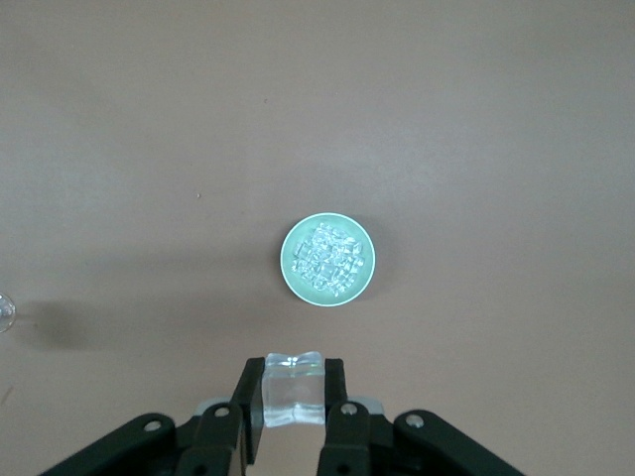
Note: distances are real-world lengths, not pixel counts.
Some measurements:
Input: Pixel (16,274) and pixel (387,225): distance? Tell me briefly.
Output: Between pixel (16,274) and pixel (387,225), the distance is 59.0cm.
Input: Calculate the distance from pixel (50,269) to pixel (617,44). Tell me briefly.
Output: Straight-line distance, pixel (50,269) to pixel (617,44): 93.1cm.
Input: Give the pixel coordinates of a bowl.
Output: (327,261)
